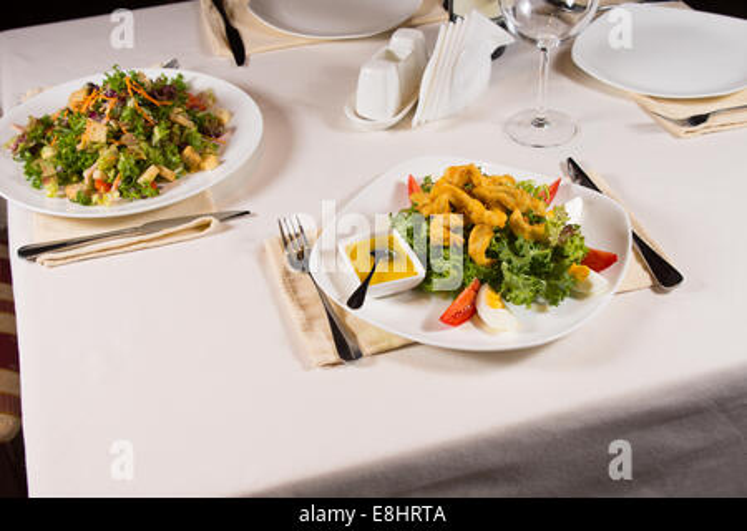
### When you look at this photo, can you tell me which of the two, the silver knife at [128, 231] or the sliced boiled egg at [493, 311], is positioned farther away from the camera that took it?
silver knife

### Which of the folded white napkin at [458, 67] and the silver fork at [301, 264] is the camera farther from?
folded white napkin

### What's the z-distance of the round white plate at [427, 306] from the camera? In cm, please.
97.4

### Camera distance of the spot at [63, 274]? In cm, please.
105.8

### the depth at the spot at [170, 357]? In cm, please.
96.9

### how far is it the spot at [482, 58] to the spot at [63, 274]
In cm, please.
48.8

